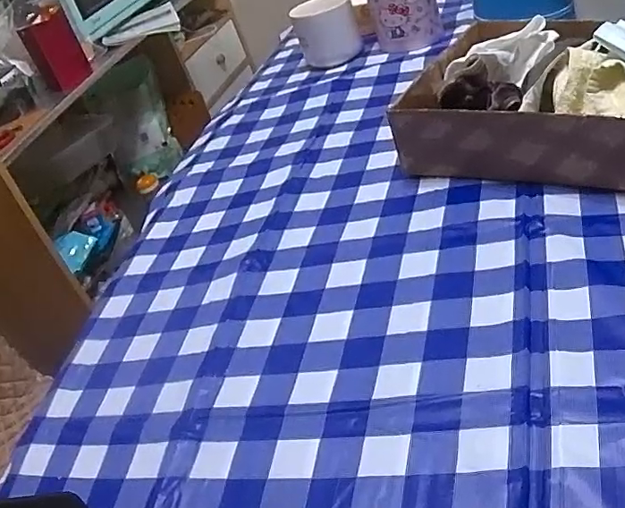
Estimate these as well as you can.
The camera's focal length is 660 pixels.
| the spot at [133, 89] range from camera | 1.458 metres |
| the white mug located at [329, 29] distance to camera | 0.844 metres |
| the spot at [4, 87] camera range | 1.183 metres |
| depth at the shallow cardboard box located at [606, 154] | 0.459 metres |
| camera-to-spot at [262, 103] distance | 0.846 metres |
